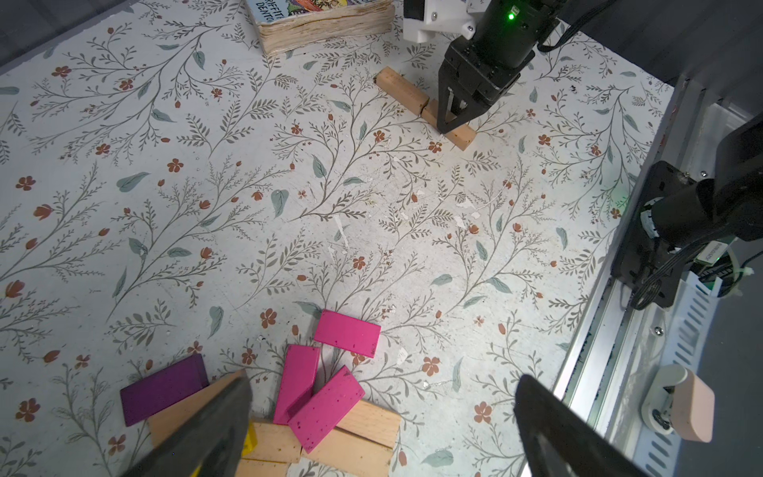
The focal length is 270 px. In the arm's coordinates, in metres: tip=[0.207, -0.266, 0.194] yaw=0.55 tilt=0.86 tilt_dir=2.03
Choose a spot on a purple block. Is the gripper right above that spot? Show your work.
Purple block: pixel (173, 383)
Where the gripper would land: (362, 365)
Offset right in the image ≈ -0.163 m
Offset up in the image ≈ -0.011 m
Image right, in the arm's axes = (cos(yaw), sin(yaw)) = (cos(0.55), sin(0.55)) = (0.853, 0.523)
Image up, in the arm's axes = (-sin(yaw), cos(yaw)) = (-0.523, 0.853)
Move = offset right * image right + offset up * image up = -0.163 * (0.853, 0.523) + (-0.011) * (-0.523, 0.853) = (-0.133, -0.095) m
Goal = tip + move = (0.207, -0.266) + (-0.133, -0.095) = (0.074, -0.361) m
Length of the move = sqrt((-0.133)^2 + (-0.095)^2) = 0.163 m
Lined up (within 0.02 m)? 0.163 >= 0.02, so no
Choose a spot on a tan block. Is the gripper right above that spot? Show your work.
Tan block: pixel (369, 421)
Where the gripper would land: (362, 365)
Offset right in the image ≈ 0.007 m
Offset up in the image ≈ -0.041 m
Image right, in the arm's axes = (cos(yaw), sin(yaw)) = (cos(0.55), sin(0.55)) = (0.853, 0.523)
Image up, in the arm's axes = (-sin(yaw), cos(yaw)) = (-0.523, 0.853)
Move = offset right * image right + offset up * image up = 0.007 * (0.853, 0.523) + (-0.041) * (-0.523, 0.853) = (0.027, -0.031) m
Goal = tip + move = (0.207, -0.266) + (0.027, -0.031) = (0.234, -0.297) m
Length of the move = sqrt(0.027^2 + (-0.031)^2) = 0.041 m
Lined up (within 0.02 m)? 0.041 >= 0.02, so no
